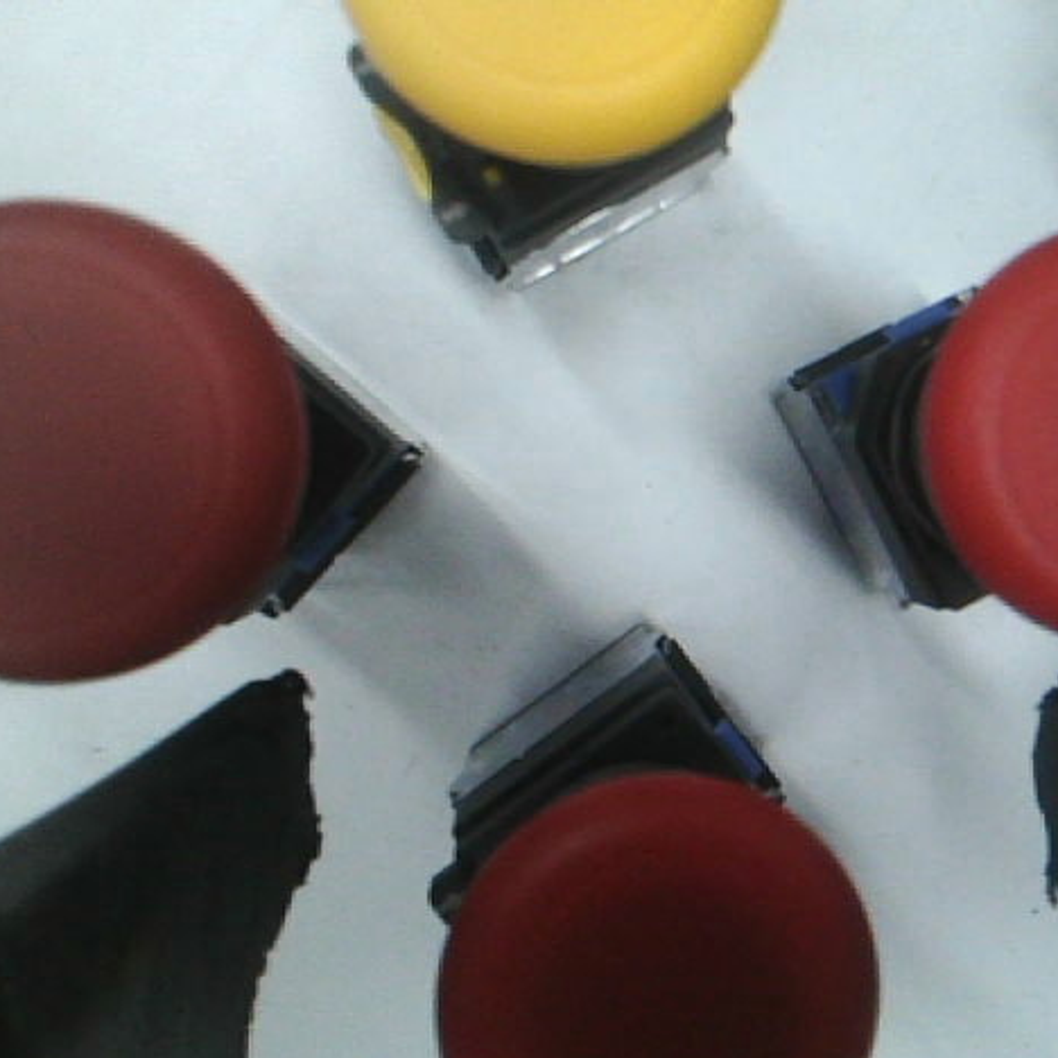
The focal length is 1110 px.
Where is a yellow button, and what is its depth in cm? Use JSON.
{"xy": [534, 80], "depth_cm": 9.0}
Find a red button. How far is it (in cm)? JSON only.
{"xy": [132, 412], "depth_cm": 8.6}
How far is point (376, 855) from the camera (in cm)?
16.4
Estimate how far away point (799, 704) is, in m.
0.17
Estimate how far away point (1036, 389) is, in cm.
9.5
